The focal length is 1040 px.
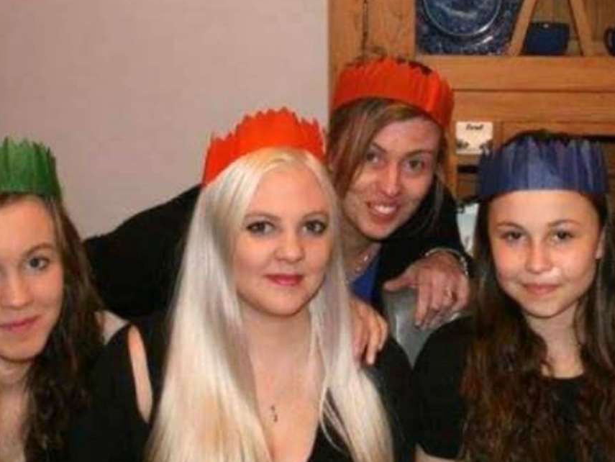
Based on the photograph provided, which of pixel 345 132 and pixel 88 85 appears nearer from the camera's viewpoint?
pixel 345 132

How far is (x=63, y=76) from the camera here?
263 centimetres

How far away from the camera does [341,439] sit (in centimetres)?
149

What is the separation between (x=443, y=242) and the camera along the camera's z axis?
2.10 m

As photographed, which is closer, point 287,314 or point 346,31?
point 287,314

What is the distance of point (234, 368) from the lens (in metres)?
1.49

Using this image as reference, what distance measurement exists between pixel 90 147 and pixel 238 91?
15.8 inches

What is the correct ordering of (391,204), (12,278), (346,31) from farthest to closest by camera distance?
1. (346,31)
2. (391,204)
3. (12,278)

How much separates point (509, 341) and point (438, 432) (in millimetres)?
178

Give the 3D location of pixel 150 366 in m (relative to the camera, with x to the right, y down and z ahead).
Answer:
(-0.23, 0.20, 1.54)

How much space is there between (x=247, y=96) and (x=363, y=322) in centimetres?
115

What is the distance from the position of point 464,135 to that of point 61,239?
117 centimetres

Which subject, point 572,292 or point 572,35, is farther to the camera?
point 572,35

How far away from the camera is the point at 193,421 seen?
1.45 metres

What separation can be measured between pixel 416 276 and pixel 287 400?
40 centimetres

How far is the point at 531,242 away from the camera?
60.2 inches

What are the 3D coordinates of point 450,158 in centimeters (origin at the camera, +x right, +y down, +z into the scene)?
(33, -17, 242)

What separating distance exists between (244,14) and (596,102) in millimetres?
870

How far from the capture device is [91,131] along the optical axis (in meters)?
2.65

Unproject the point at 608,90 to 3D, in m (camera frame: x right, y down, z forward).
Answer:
(0.69, -0.32, 2.40)

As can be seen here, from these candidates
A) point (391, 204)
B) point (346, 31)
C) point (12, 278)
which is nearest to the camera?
point (12, 278)

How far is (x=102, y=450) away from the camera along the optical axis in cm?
149

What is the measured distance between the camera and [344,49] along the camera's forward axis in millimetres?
2391
